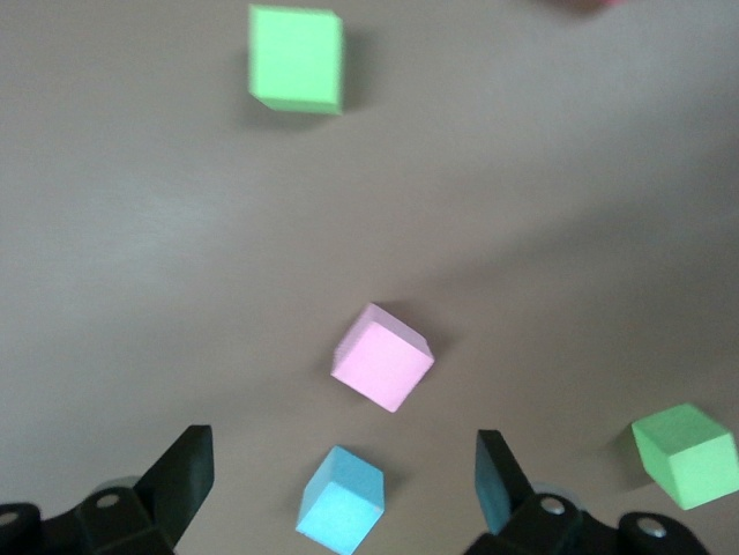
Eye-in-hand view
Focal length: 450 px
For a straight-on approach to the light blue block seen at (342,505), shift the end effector 0.018 m left and 0.162 m down.
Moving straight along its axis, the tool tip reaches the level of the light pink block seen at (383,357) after 0.210 m.
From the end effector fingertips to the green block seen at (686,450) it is 0.387 m.
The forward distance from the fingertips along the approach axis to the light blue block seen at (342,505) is 0.228 m.
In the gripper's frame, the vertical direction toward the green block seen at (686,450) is down.
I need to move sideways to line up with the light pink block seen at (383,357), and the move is 0.019 m right.
